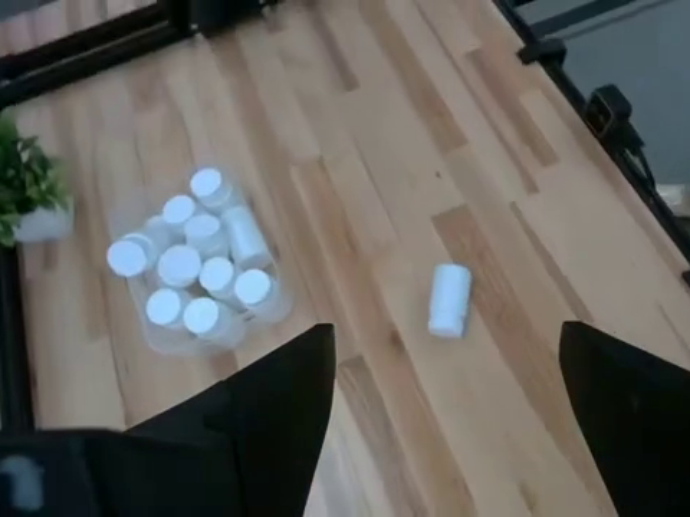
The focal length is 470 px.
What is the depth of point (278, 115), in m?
0.63
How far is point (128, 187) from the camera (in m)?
0.61
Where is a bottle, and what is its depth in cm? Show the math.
Pixel: (265, 300)
Edges: (248, 310), (277, 281)
Size in pixels = √((277 - 248)² + (310 - 281)²) = 41 px
Physical size ≈ 3.9 cm
Depth = focal length × physical size / size in pixels = 470 × 3.9 / 41 = 44.7 cm
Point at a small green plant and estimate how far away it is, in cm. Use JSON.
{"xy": [2, 173], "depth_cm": 49.5}
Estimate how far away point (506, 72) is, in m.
0.63
